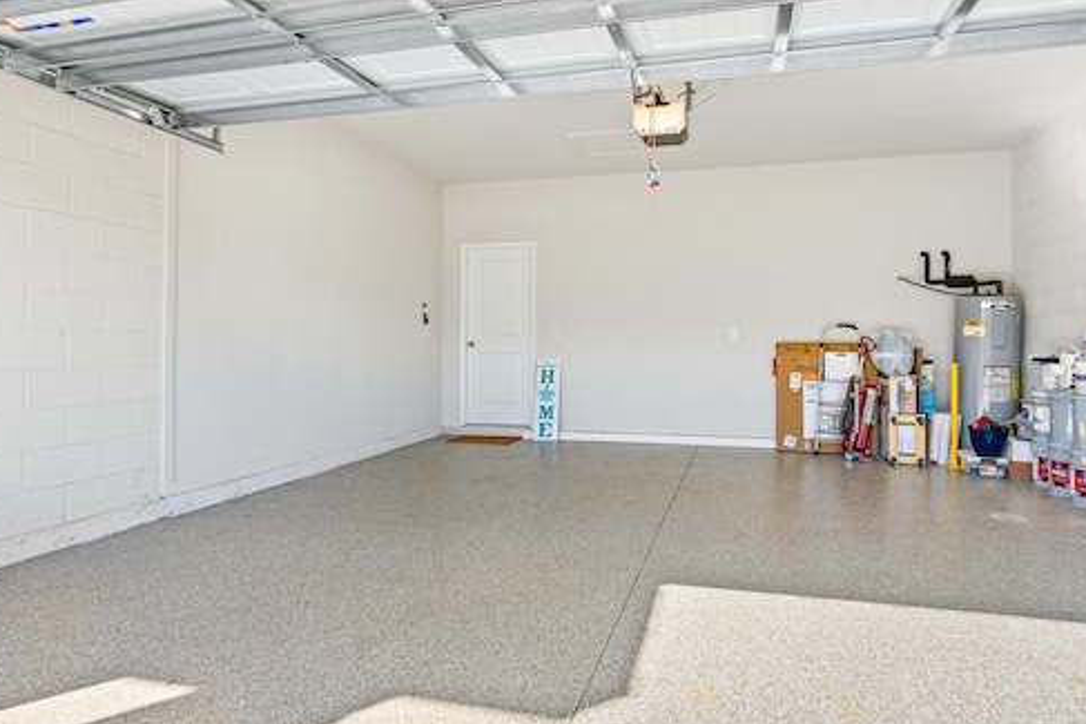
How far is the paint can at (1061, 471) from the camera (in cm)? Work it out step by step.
Edges: (1060, 447), (1059, 497)
Physical size ≈ 35.9 cm
Apparent size = √((1060 - 1059)² + (497 - 447)²) = 50 px
Focal length ≈ 670 px
Depth = focal length × physical size / apparent size = 670 × 35.9 / 50 = 481.1 cm
